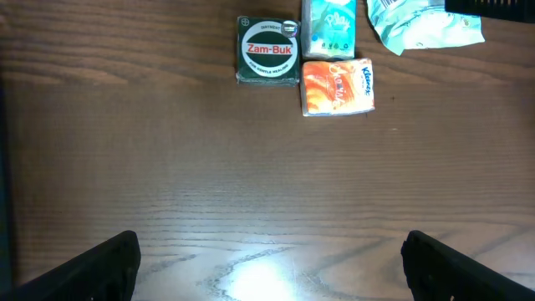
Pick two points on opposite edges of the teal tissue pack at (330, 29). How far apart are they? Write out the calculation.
Real size ≈ 5.4 cm
Edges: (301, 28), (355, 30)
Apparent size = √((355 − 301)² + (30 − 28)²) = 54 px
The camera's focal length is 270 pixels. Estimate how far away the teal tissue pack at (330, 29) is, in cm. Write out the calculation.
Depth = focal length × real size ÷ apparent size = 270 × 5.4 ÷ 54 = 27.0 cm
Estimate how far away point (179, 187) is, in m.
0.29
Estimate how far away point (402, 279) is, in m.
0.32
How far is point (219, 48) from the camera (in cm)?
28.7
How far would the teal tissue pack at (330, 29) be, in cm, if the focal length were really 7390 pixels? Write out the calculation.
Depth = focal length × real size ÷ apparent size = 7390 × 5.4 ÷ 54 = 739.0 cm
